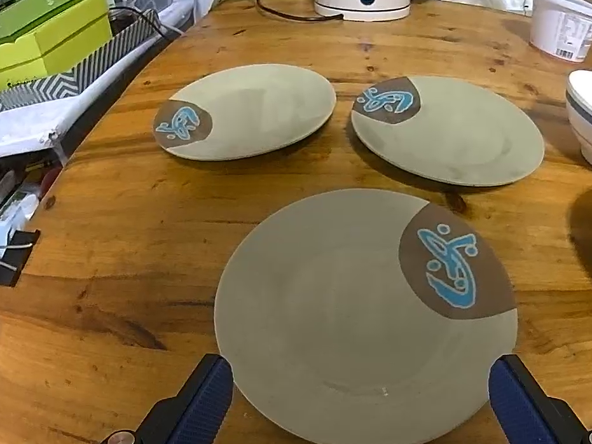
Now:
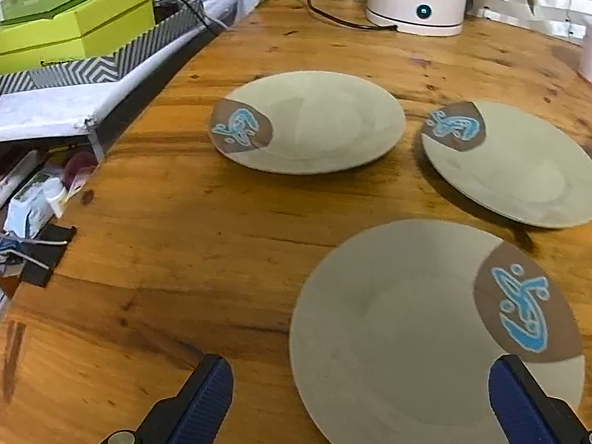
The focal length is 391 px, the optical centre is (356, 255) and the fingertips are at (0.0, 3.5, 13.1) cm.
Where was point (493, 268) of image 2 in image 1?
[419, 229]
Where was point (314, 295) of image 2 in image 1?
[238, 270]
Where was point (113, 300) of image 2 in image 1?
[71, 291]
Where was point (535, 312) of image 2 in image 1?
[463, 269]
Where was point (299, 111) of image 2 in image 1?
[236, 102]
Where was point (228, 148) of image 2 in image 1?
[169, 144]
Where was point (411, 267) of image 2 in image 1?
[335, 236]
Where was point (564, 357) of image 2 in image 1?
[495, 311]
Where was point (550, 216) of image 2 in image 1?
[483, 177]
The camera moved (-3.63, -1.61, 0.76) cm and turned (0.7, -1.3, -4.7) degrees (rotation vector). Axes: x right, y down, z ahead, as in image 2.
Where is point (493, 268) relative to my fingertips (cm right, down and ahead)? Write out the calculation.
Same point in image 1: (419, 229)
Lens distortion: too large to triangulate
Depth by eye ≈ 21.4 cm
Right of the camera ≈ 7.8 cm
Down from the camera ≈ 0.7 cm
Offset = (right, down, depth) − fingertips = (7.8, 0.7, 21.4) − (0.0, 3.5, 13.1) = (7.8, -2.8, 8.3) cm
Would closing now pinch that exact spot? no
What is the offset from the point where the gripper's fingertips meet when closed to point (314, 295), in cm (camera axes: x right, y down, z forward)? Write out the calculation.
Same point in image 1: (238, 270)
Lens distortion: small
Without the rotation = (238, 270) rotated by (-0.7, 1.3, 4.7) degrees = (247, 265)
Shift in x = 247 − 314 = -67 px
Pixels from centre = 247 − 356 = -109 px
Depth = (focal length × move right − pixels from centre × move ahead) / shift = (391 × (-3.63) − (-109) × 0.76) / (-67) = (-1419.33 − (-82.84)) / (-67) = -1336.49 / (-67) = 19.9 cm
Right of the camera = (x − centre x) × depth / focal length = (314 − 356) × 19.9 / 391 = -2.1 cm
Down from the camera = (y − centre y) × depth / focal length = (295 − 255) × 19.9 / 391 = 2.0 cm
Offset = (right, down, depth) − fingertips = (-2.1, 2.0, 19.9) − (0.0, 3.5, 13.1) = (-2.1, -1.5, 6.8) cm
Would closing now pinch that exact spot? no
